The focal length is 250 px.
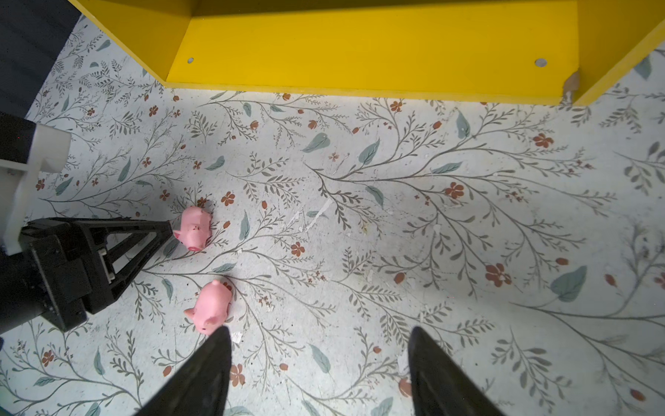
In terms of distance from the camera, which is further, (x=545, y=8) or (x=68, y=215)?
(x=68, y=215)

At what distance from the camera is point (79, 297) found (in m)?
0.177

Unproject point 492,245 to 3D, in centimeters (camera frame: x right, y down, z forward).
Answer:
(13.9, 3.0, 22.7)

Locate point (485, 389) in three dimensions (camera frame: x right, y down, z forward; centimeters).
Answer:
(11.7, 13.0, 20.4)

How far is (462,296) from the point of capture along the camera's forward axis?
222mm

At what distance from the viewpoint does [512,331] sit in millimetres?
210

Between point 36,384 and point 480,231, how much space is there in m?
0.502

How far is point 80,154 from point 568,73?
615 millimetres

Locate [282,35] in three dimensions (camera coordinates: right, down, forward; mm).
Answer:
(-67, -216, 321)

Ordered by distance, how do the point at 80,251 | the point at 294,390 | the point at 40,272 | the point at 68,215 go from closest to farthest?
the point at 40,272 → the point at 80,251 → the point at 294,390 → the point at 68,215

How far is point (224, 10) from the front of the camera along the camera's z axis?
0.355 metres

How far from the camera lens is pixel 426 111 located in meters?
0.270

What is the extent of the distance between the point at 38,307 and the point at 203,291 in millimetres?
111

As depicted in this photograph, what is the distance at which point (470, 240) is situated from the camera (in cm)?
23.1

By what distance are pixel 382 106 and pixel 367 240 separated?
0.470 ft

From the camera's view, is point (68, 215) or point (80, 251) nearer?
point (80, 251)

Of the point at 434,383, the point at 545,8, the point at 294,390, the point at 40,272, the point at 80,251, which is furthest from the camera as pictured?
the point at 545,8

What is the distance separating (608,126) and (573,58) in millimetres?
67

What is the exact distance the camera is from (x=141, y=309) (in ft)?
0.901

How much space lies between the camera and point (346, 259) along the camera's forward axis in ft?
0.809

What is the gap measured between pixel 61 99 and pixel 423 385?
63.4 cm

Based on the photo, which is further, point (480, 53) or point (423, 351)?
point (480, 53)

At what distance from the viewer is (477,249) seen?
0.229 m
